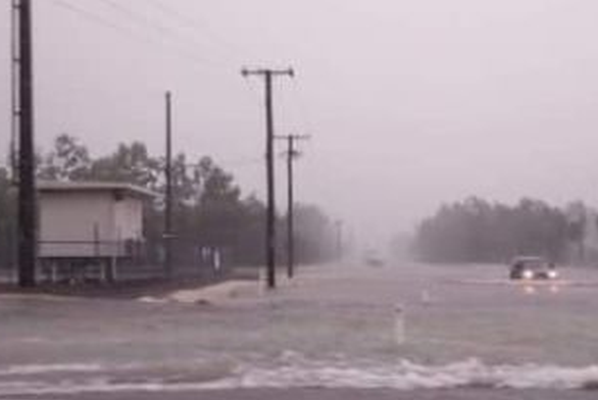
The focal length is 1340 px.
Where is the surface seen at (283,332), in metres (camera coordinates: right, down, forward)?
(-0.25, 2.08, 20.94)

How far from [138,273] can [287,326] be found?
32.2m

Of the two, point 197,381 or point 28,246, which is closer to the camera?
point 197,381

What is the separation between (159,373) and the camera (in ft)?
48.2

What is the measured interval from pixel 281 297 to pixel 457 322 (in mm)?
16307

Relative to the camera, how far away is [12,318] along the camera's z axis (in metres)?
23.5

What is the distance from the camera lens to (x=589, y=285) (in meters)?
58.4

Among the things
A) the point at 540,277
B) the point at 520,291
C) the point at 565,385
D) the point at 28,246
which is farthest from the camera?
the point at 540,277

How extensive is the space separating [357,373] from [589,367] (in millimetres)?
2591

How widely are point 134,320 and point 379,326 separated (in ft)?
14.1

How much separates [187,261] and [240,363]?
54.4 m

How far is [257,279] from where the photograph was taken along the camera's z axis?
6746cm

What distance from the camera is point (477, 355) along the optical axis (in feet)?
55.0

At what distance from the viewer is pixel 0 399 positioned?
40.8 feet

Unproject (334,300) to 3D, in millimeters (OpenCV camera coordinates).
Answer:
(946, 2724, 36048)

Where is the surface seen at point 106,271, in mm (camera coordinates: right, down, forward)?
(-6856, 2554, 47410)

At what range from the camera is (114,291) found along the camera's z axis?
35.2m

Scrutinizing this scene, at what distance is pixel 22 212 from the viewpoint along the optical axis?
112ft

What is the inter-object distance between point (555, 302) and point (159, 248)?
39.2m

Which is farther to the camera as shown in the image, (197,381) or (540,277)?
(540,277)

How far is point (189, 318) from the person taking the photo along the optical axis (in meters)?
24.5

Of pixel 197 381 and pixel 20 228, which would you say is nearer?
pixel 197 381

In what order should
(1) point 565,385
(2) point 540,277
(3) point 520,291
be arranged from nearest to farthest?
(1) point 565,385, (3) point 520,291, (2) point 540,277
